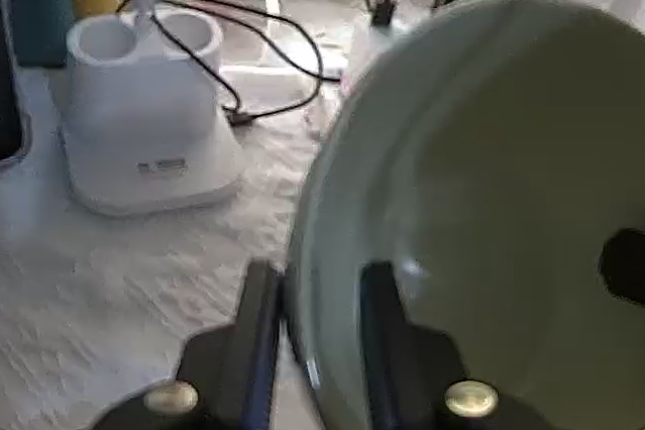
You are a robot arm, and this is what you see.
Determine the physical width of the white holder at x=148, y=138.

0.095 m

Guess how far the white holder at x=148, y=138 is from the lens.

0.346 m

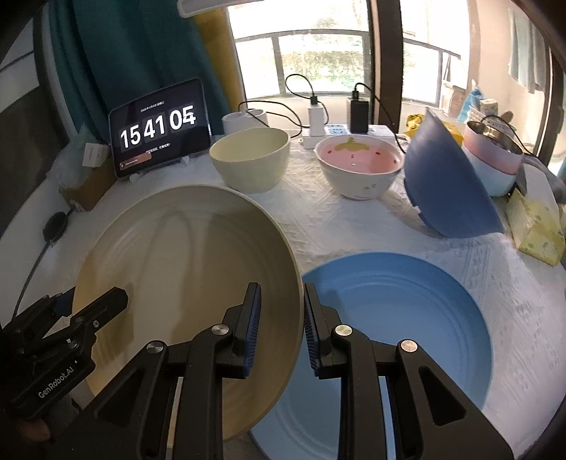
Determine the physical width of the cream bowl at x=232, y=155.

0.099 m

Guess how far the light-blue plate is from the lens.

0.162 m

